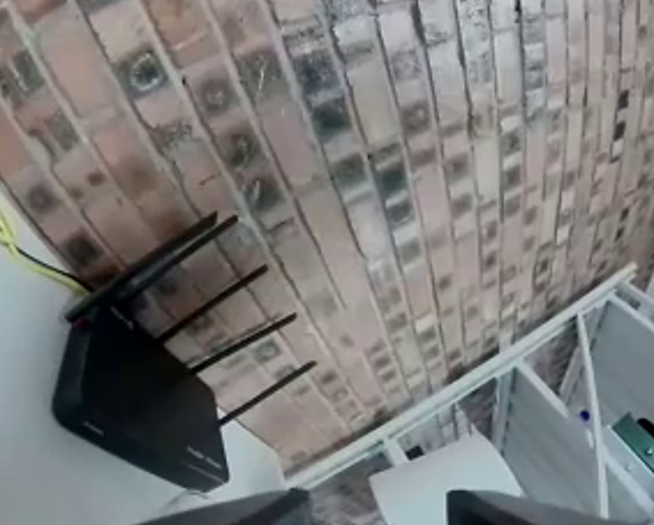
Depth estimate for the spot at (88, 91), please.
approximately 35.5 centimetres
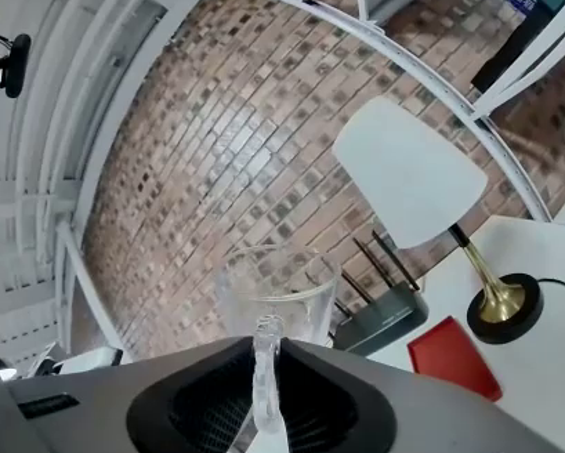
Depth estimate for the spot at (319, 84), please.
approximately 64.3 centimetres
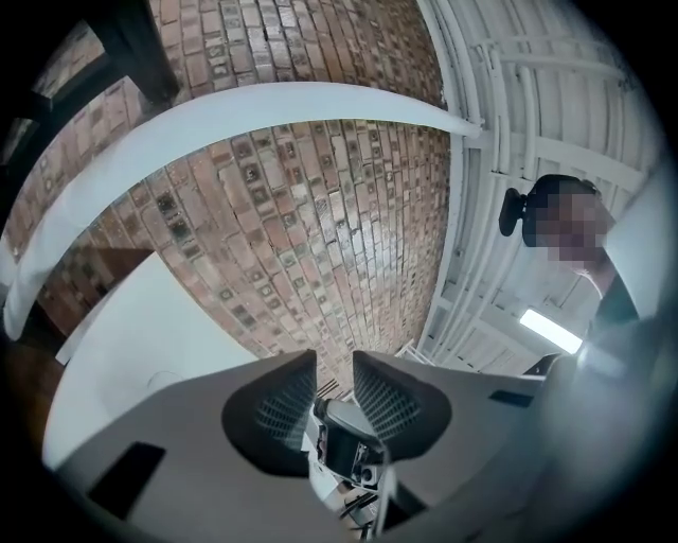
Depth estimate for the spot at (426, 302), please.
approximately 170.8 centimetres
